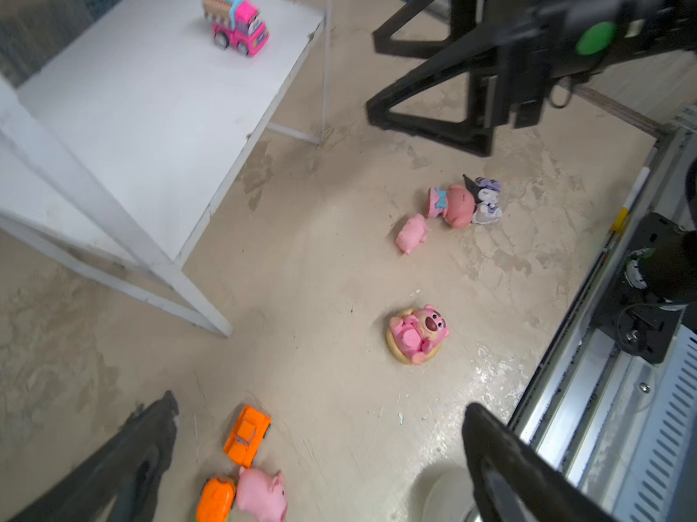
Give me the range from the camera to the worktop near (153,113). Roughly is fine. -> roughly 0.21 m
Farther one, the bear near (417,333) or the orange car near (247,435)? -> the bear
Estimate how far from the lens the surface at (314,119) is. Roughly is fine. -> roughly 0.45 m
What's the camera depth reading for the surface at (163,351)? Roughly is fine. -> roughly 0.30 m
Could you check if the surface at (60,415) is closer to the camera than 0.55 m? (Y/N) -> Y
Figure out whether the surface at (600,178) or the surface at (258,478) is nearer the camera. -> the surface at (258,478)
